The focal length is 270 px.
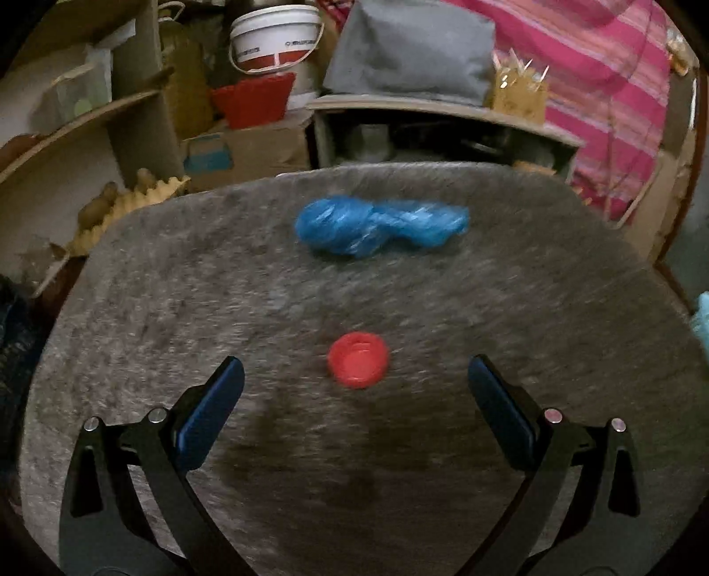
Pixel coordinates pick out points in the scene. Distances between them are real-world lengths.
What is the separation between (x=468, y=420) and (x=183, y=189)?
72.1 cm

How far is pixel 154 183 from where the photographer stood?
0.54 m

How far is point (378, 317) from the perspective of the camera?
0.564 ft

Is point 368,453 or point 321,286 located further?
point 321,286

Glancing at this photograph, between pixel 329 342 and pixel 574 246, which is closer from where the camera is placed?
pixel 329 342

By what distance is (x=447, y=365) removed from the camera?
145mm

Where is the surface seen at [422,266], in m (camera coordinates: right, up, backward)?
(0.051, 0.013, -0.203)

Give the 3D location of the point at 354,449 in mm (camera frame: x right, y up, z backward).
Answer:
(0, -81, -115)

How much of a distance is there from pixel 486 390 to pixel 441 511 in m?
0.07

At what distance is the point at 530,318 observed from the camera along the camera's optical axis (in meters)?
0.16

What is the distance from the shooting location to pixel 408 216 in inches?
7.53

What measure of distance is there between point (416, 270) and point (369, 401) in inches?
4.15

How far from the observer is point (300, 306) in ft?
0.59

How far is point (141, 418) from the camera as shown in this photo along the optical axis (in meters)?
0.12

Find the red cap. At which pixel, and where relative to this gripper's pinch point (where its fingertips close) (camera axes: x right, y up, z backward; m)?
(358, 366), offset (0.002, -0.008, -0.006)

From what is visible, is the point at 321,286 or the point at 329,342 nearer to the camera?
the point at 329,342

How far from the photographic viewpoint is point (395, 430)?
121 millimetres

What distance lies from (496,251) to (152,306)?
29.3cm
